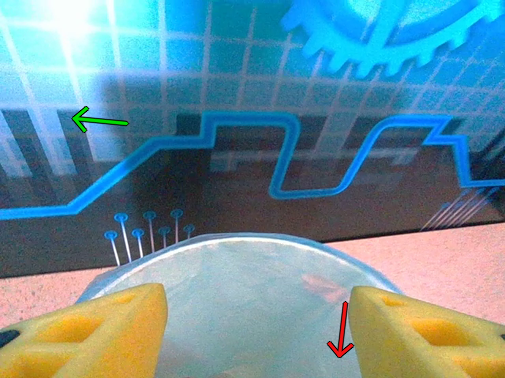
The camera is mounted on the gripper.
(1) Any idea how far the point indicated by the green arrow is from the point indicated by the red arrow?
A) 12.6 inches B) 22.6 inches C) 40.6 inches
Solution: A
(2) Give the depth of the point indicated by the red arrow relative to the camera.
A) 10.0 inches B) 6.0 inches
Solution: A
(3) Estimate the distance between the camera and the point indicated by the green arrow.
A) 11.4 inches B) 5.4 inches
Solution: A
